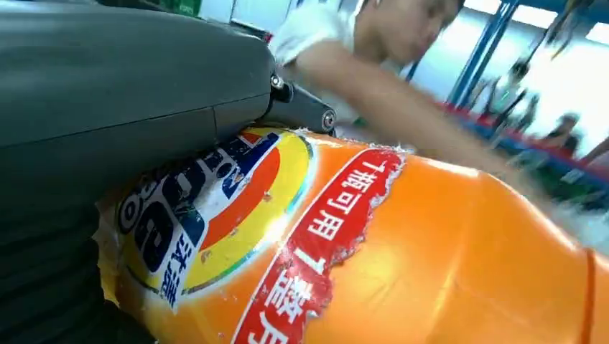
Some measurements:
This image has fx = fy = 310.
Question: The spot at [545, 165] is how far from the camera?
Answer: The camera is 1864 millimeters from the spot at [545, 165].

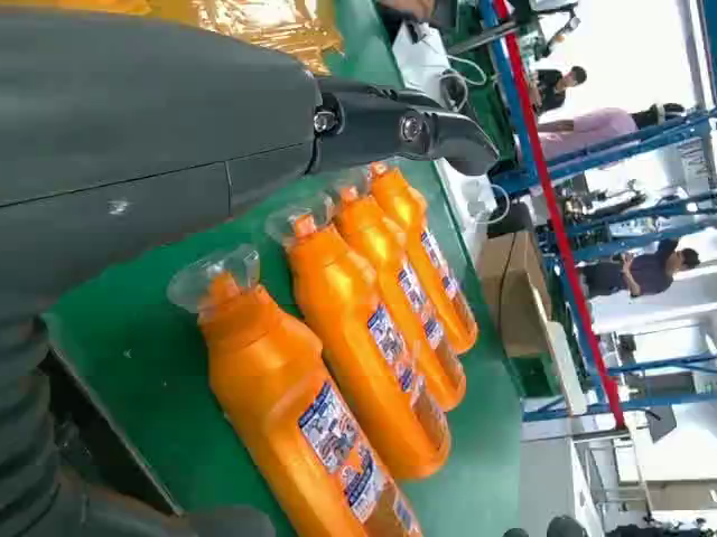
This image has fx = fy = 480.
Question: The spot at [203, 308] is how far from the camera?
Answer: The camera is 312 millimeters from the spot at [203, 308].

